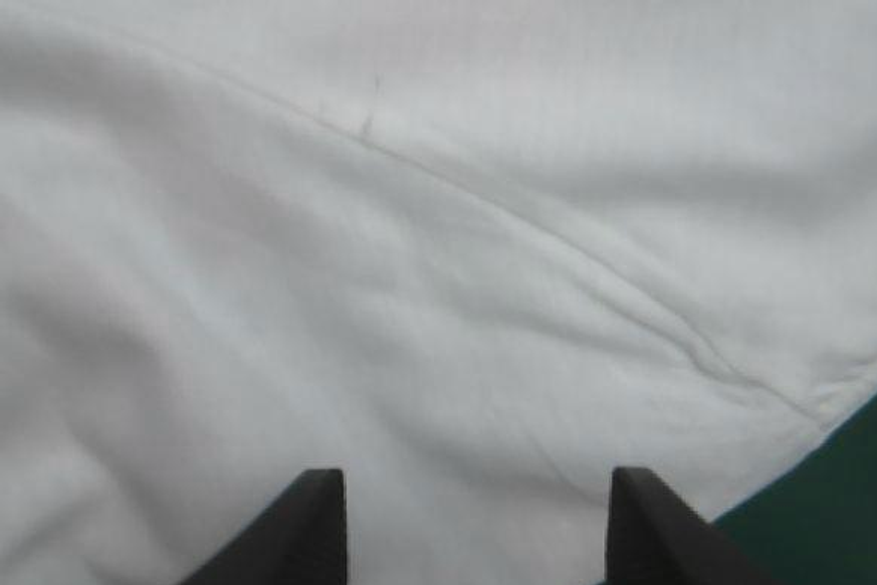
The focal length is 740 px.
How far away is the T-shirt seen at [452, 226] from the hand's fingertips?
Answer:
That's about 59 mm.
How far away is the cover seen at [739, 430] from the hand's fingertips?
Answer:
That's about 69 mm.
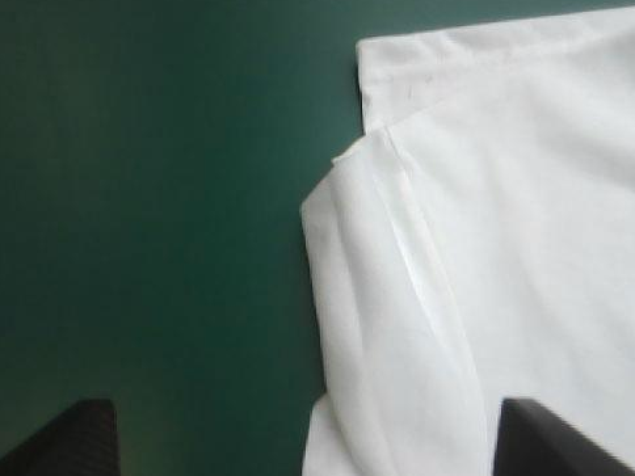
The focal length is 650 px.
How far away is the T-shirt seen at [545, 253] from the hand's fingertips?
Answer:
That's about 235 mm.
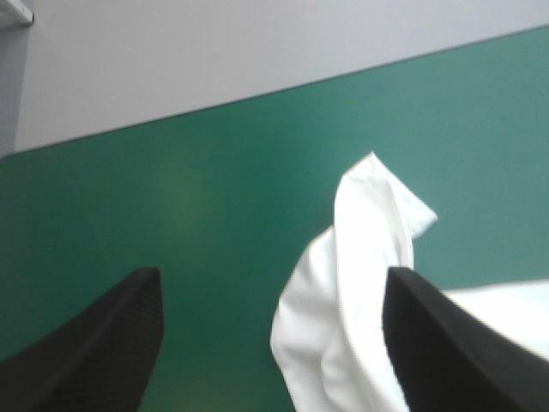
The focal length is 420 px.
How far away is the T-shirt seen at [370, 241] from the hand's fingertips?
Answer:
That's about 229 mm.
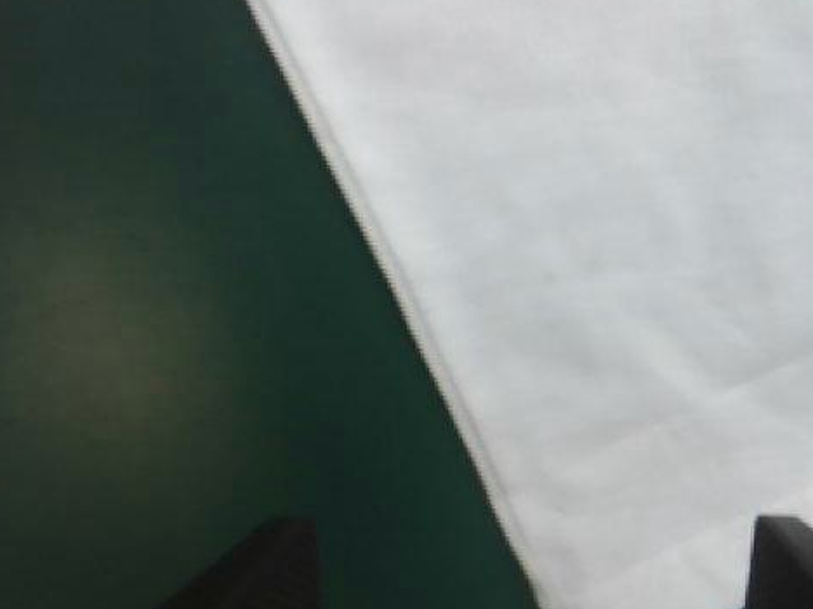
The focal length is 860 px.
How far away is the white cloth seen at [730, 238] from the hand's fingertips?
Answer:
That's about 106 mm.
